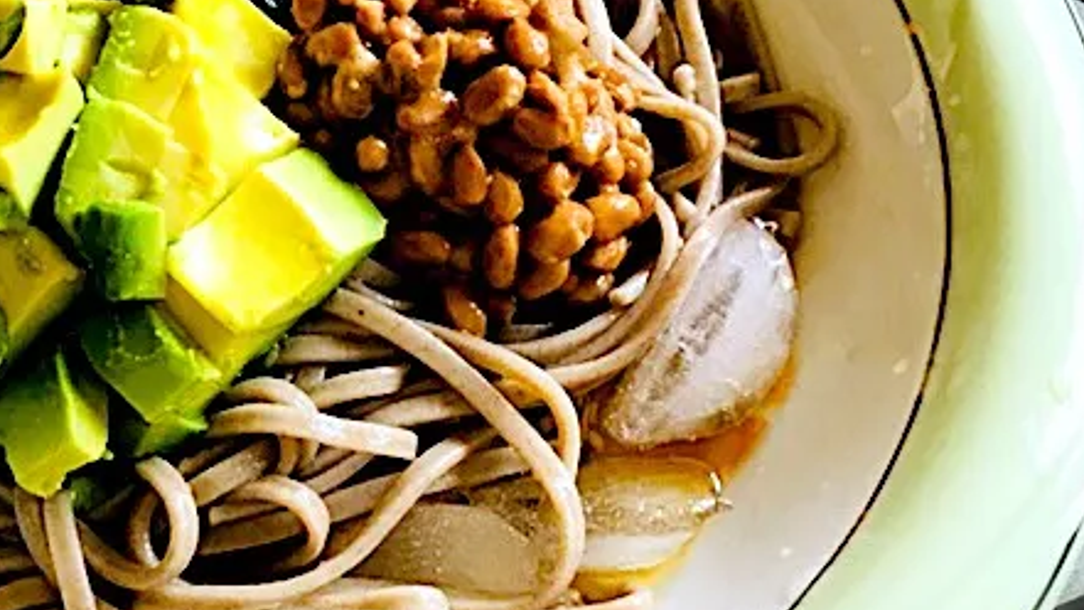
Looking at the diced avocado chunk @ (x=163, y=158), how wide is it in cm? Answer: 2
From the camera, how far is the diced avocado chunk @ (x=163, y=158) in cm? Answer: 38
